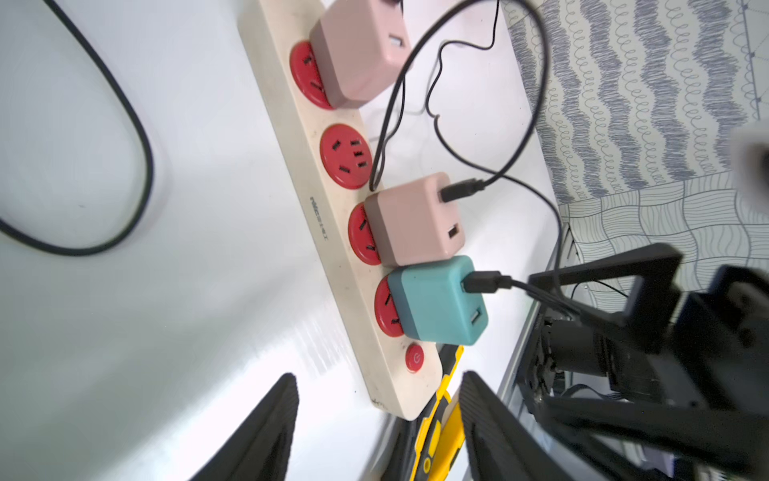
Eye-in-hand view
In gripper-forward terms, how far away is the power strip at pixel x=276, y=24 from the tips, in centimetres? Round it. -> 11 cm.
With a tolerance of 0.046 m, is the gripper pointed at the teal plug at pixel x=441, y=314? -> Yes.
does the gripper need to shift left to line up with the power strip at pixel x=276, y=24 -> Yes.
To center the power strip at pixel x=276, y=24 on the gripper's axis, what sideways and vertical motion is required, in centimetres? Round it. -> Left 5 cm / up 12 cm.
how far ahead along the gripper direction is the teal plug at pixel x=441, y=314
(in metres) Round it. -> 0.04 m.
